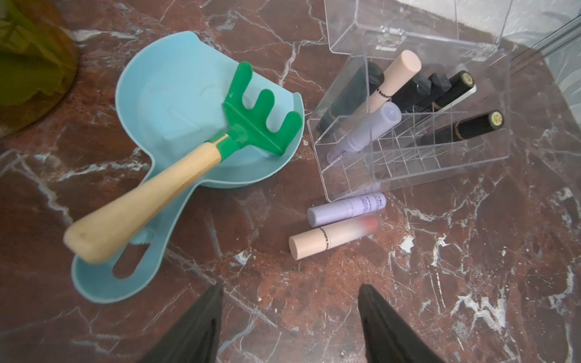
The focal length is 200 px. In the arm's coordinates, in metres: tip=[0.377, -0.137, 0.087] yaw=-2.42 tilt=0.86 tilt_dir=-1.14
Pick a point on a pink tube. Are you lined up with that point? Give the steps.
Pink tube: at (330, 239)
Spot straight below the gripper: (259, 280)
Error right in the image ≈ 0.056 m
Error up in the image ≈ 0.029 m
Image right, in the arm's axes = (cos(yaw), sin(yaw)) = (cos(-2.42), sin(-2.42)) = (-0.751, -0.661)
Image up, in the arm's axes = (-sin(yaw), cos(yaw)) = (0.661, -0.751)
Move = error right * image right + error up * image up = 0.056 * (-0.751, -0.661) + 0.029 * (0.661, -0.751) = (-0.023, -0.059) m
Target = tip + move = (0.377, -0.137) + (-0.023, -0.059) = (0.354, -0.196) m
Distance to move = sqrt((-0.023)^2 + (-0.059)^2) = 0.063 m
Lined up (within 0.02 m)? 0.063 >= 0.02, so no
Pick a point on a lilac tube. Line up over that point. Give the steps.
Lilac tube: at (346, 209)
Spot straight below the gripper: (259, 280)
Error right in the image ≈ 0.075 m
Error up in the image ≈ 0.055 m
Image right, in the arm's axes = (cos(yaw), sin(yaw)) = (cos(-2.42), sin(-2.42)) = (-0.751, -0.661)
Image up, in the arm's axes = (-sin(yaw), cos(yaw)) = (0.661, -0.751)
Move = error right * image right + error up * image up = 0.075 * (-0.751, -0.661) + 0.055 * (0.661, -0.751) = (-0.020, -0.091) m
Target = tip + move = (0.377, -0.137) + (-0.020, -0.091) = (0.357, -0.228) m
Distance to move = sqrt((-0.020)^2 + (-0.091)^2) = 0.093 m
Already lined up (within 0.02 m)? 0.093 >= 0.02, so no
